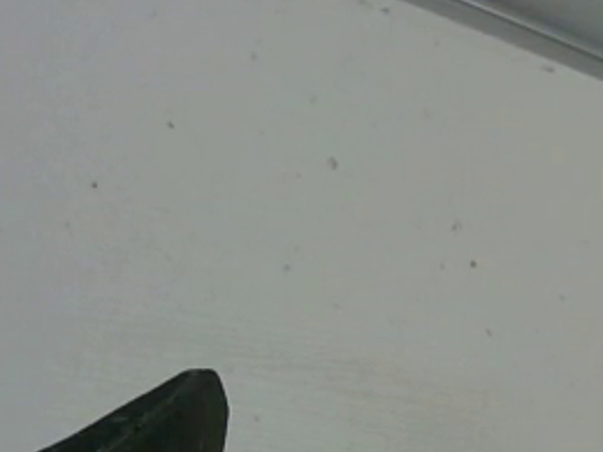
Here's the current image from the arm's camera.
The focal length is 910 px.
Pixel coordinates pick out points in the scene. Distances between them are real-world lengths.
Query: Measure the spot at pixel [437, 15] to the spot at pixel [460, 137], straight line.
Result: 10.3 cm
Query: Measure the spot at pixel [376, 399] to the spot at pixel [555, 188], straight line.
Result: 21.4 cm
Query: Measure the spot at pixel [105, 427] to the spot at pixel [246, 344], straight line.
Result: 33.3 cm
Query: which one closer to camera, the spot at pixel [437, 15] or the spot at pixel [376, 399]?
Result: the spot at pixel [376, 399]
Query: Which of the two, the spot at pixel [105, 427] or the spot at pixel [52, 286], is further from the camera?
Result: the spot at pixel [52, 286]
Query: Which is closest to the camera between the spot at pixel [555, 188] and the spot at pixel [246, 344]?
Result: the spot at pixel [246, 344]
